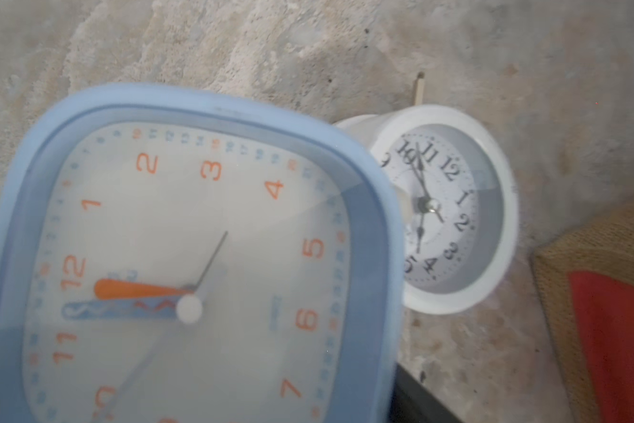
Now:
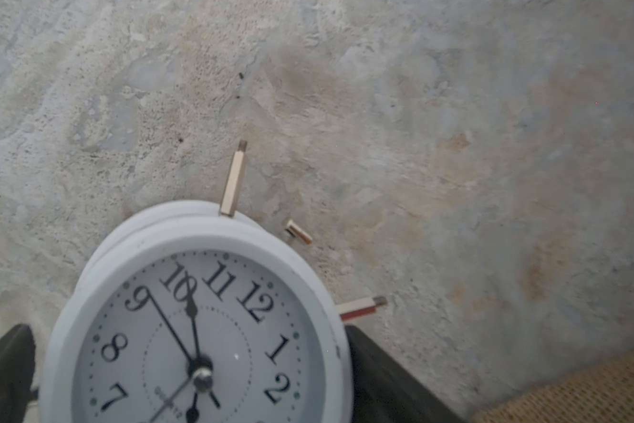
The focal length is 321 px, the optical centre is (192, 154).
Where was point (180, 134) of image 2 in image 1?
[329, 76]
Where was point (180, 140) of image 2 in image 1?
[329, 80]
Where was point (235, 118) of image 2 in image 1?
[365, 62]
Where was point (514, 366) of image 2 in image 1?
[555, 219]
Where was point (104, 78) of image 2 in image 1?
[272, 37]
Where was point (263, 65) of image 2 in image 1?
[380, 23]
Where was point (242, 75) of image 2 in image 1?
[367, 31]
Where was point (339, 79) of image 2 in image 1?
[431, 31]
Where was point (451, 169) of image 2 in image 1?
[507, 89]
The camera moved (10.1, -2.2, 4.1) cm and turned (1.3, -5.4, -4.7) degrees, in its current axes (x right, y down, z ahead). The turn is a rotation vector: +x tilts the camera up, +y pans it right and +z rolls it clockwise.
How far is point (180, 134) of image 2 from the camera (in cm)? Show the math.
Match in image 1: (329, 76)
Lens distortion: small
Without the rotation = (329, 76) rotated by (-1.3, 5.4, 4.7) degrees = (372, 93)
Disparity in x = 372 - 180 = 192 px
Pixels from centre = 372 - 192 = 180 px
Depth = (focal length * move right - pixels from centre * move ahead) / disparity = (321 * 10.1 - 180 * 4.1) / 192 = (3242.1 - 738) / 192 = 2504.1 / 192 = 13.0 cm
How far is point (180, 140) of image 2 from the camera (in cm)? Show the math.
Match in image 1: (329, 80)
Lens distortion: small
Without the rotation = (329, 80) rotated by (-1.3, 5.4, 4.7) degrees = (371, 98)
Disparity in x = 371 - 180 = 191 px
Pixels from centre = 371 - 192 = 179 px
Depth = (focal length * move right - pixels from centre * move ahead) / disparity = (321 * 10.1 - 179 * 4.1) / 191 = (3242.1 - 733.9) / 191 = 2508.2 / 191 = 13.1 cm
